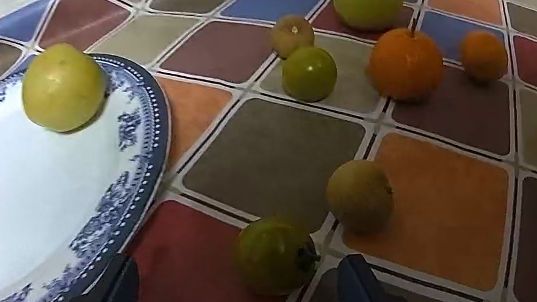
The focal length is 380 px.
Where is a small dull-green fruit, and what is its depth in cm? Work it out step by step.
Location: (276, 254)
Endpoints: (240, 274), (310, 237)
Size in the image = √((310 − 240)² + (274 − 237)²) = 79 px
Actual size ≈ 2.6 cm
Distance = focal length × actual size / size in the image = 380 × 2.6 / 79 = 12.5 cm
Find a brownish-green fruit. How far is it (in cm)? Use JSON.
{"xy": [359, 196], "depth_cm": 13.0}
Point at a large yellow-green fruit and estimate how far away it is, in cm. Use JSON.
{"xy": [63, 96], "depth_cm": 18.5}
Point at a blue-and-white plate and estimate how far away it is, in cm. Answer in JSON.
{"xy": [132, 171], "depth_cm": 16.7}
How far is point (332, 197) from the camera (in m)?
0.137
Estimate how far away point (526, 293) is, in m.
0.110
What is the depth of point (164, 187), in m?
0.173
